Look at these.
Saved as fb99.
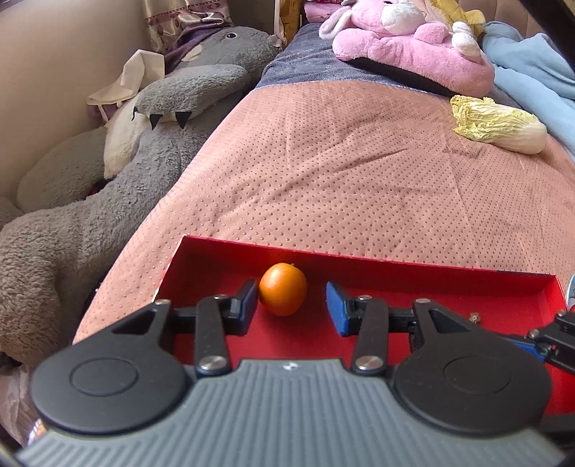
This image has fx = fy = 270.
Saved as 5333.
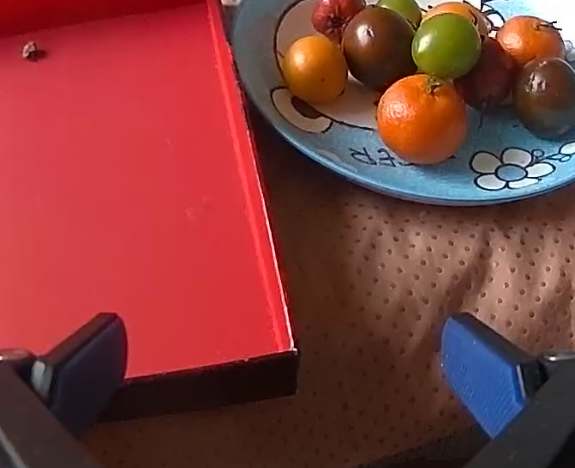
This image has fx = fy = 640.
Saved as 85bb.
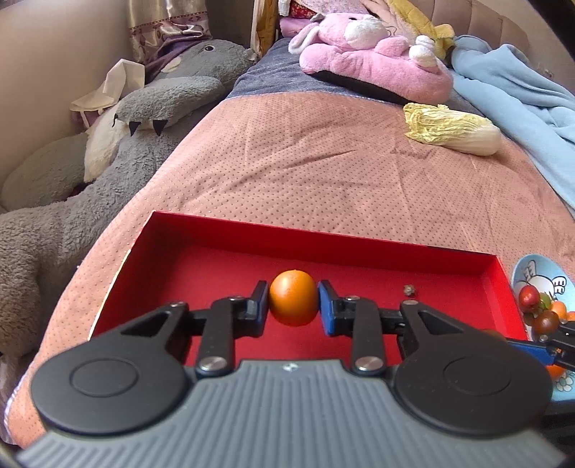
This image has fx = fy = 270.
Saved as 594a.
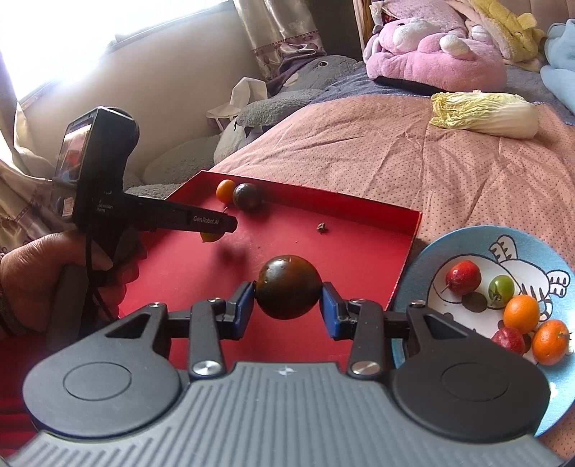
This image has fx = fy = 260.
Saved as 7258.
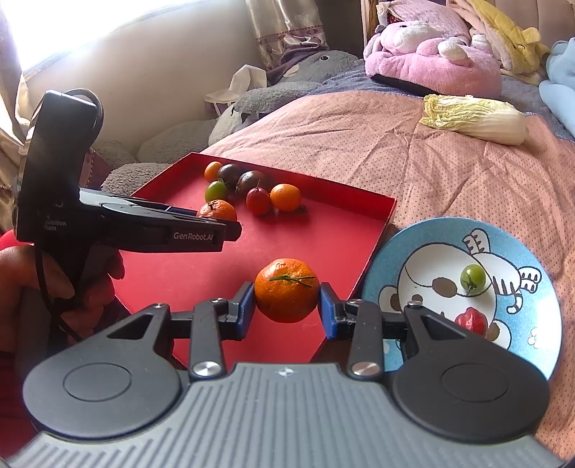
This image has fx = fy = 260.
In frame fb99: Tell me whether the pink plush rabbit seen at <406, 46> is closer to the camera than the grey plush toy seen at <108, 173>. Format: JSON {"estimate": true}
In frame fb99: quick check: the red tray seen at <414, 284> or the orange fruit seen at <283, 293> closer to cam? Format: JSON {"estimate": "orange fruit"}
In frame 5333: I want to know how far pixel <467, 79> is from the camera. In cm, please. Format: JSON {"estimate_cm": 28.5}
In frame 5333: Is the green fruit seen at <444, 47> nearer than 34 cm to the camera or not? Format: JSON {"estimate": true}
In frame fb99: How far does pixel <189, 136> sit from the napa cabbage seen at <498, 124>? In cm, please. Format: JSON {"estimate_cm": 65.4}
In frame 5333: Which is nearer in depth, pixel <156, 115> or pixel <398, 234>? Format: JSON {"estimate": "pixel <398, 234>"}
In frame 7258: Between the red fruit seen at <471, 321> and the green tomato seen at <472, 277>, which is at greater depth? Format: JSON {"estimate": "green tomato"}
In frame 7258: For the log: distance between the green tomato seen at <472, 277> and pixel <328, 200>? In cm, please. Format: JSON {"estimate_cm": 18.4}
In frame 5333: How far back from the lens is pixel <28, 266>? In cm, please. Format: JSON {"estimate_cm": 24.4}
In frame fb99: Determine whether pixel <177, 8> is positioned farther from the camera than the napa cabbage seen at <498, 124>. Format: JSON {"estimate": true}
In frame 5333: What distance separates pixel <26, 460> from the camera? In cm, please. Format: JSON {"estimate_cm": 6.9}
